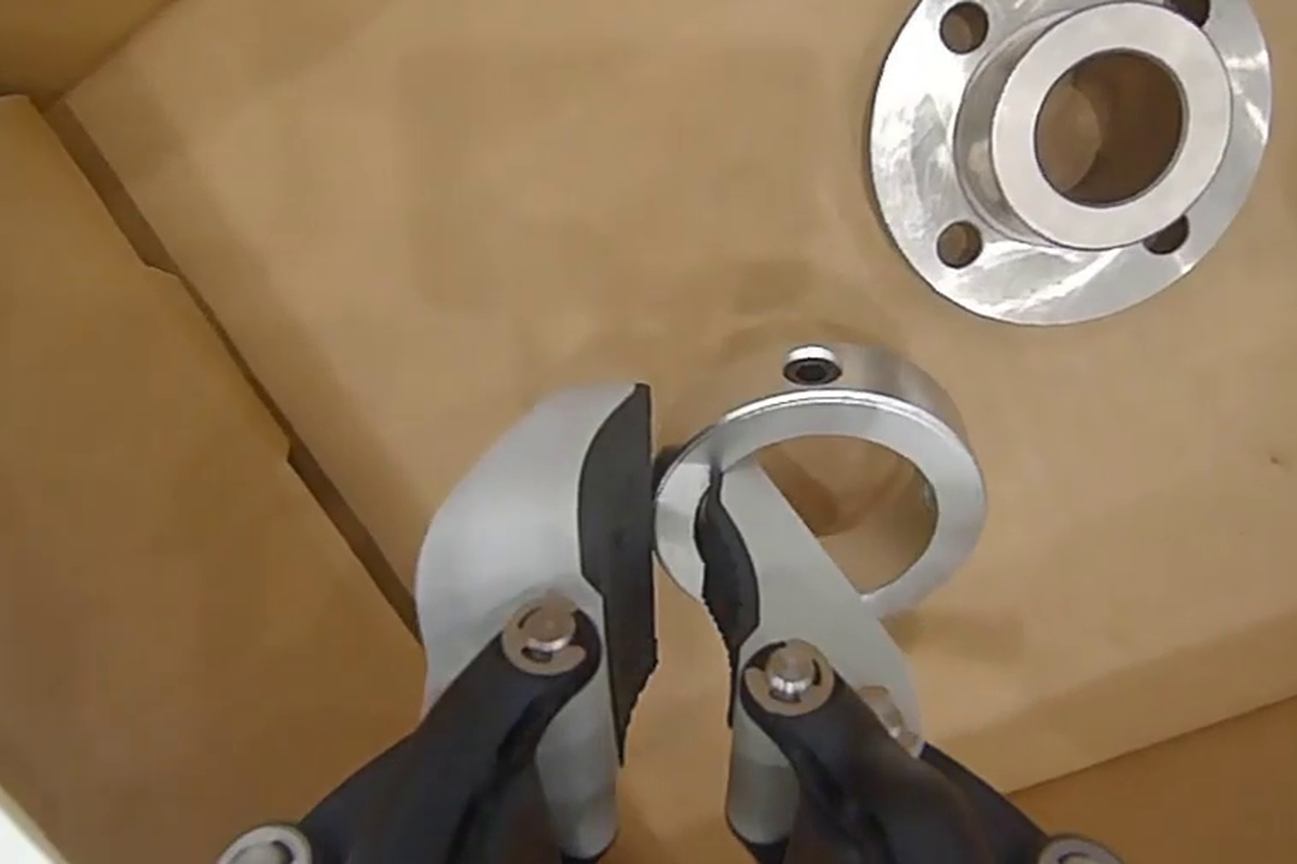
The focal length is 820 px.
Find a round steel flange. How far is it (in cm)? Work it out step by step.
Position in the image: (1066, 136)
Opposite edges: (871, 118), (1268, 118)
Size in pixels = 1268 − 871 = 397 px
Actual size ≈ 5.6 cm
Depth = focal length × actual size / size in pixels = 820 × 5.6 / 397 = 11.6 cm
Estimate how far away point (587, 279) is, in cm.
13.7
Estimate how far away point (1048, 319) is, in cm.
12.5
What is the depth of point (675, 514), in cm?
11.7
